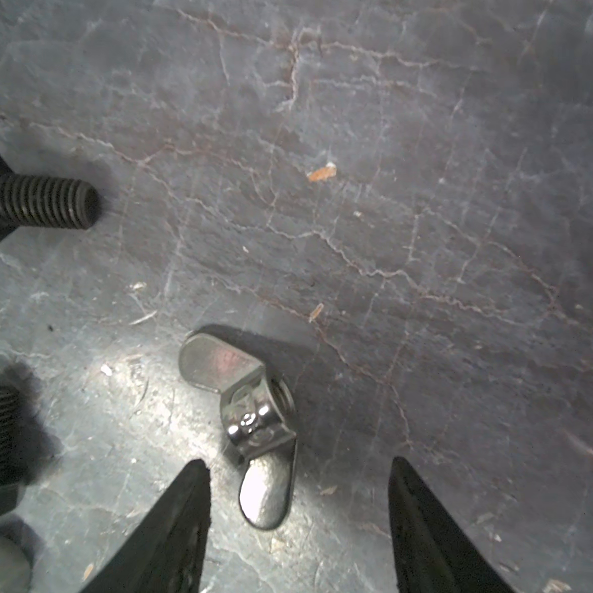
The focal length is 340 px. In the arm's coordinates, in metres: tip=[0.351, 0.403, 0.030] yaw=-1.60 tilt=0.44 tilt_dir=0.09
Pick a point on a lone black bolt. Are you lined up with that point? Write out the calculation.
Lone black bolt: at (11, 196)
Going straight down, the gripper lands at: (295, 477)
Offset right in the image ≈ -0.077 m
Offset up in the image ≈ 0.074 m
Image right, in the arm's axes = (cos(yaw), sin(yaw)) = (cos(-1.60), sin(-1.60)) = (-0.029, -1.000)
Image up, in the arm's axes = (-sin(yaw), cos(yaw)) = (1.000, -0.029)
Move = offset right · image right + offset up · image up = -0.077 · (-0.029, -1.000) + 0.074 · (1.000, -0.029) = (0.076, 0.075) m
Goal = tip + move = (0.351, 0.403) + (0.076, 0.075) = (0.427, 0.478) m
Length of the move = √(0.076² + 0.075²) = 0.107 m
Lined up (within 0.02 m)? 0.107 ≥ 0.02, so no
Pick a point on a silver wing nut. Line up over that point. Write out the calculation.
Silver wing nut: at (242, 420)
Going straight down, the gripper lands at: (295, 477)
Offset right in the image ≈ -0.015 m
Offset up in the image ≈ 0.016 m
Image right, in the arm's axes = (cos(yaw), sin(yaw)) = (cos(-1.60), sin(-1.60)) = (-0.029, -1.000)
Image up, in the arm's axes = (-sin(yaw), cos(yaw)) = (1.000, -0.029)
Move = offset right · image right + offset up · image up = -0.015 · (-0.029, -1.000) + 0.016 · (1.000, -0.029) = (0.016, 0.015) m
Goal = tip + move = (0.351, 0.403) + (0.016, 0.015) = (0.367, 0.418) m
Length of the move = √(0.016² + 0.015²) = 0.022 m
Lined up before moving (within 0.02 m)? 0.022 ≥ 0.02, so no
